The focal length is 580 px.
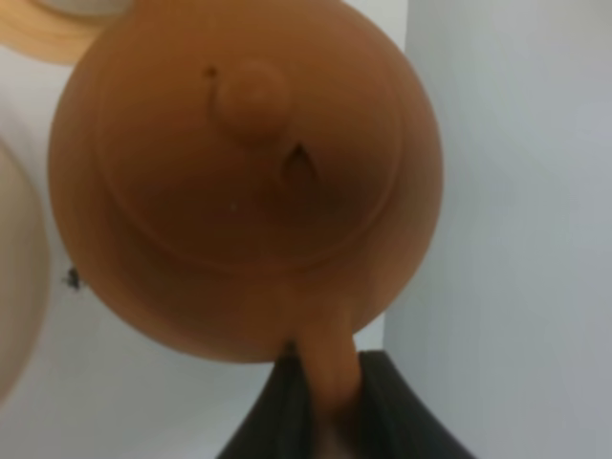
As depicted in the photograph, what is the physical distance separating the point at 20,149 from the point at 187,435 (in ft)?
0.427

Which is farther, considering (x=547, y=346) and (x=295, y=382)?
(x=547, y=346)

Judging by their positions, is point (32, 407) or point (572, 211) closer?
point (32, 407)

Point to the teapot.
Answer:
(244, 172)

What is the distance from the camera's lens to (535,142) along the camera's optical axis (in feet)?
1.025

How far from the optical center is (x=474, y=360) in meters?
0.357

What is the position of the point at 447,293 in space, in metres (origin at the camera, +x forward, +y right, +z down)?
(0.361, 0.086, 0.038)

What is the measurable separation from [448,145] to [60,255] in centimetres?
23.6

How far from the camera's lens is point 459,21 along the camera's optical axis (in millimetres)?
326

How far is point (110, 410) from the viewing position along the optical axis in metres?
0.202

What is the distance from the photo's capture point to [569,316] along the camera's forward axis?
31.7 centimetres

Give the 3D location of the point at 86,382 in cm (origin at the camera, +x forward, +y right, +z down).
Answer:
(19.2, -7.2, 4.9)

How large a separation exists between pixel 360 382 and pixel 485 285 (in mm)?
257

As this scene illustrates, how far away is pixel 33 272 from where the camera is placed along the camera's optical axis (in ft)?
0.535

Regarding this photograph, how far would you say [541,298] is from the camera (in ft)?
1.065

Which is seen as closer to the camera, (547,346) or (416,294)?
(547,346)

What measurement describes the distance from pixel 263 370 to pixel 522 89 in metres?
0.198

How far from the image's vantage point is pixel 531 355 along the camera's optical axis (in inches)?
13.12
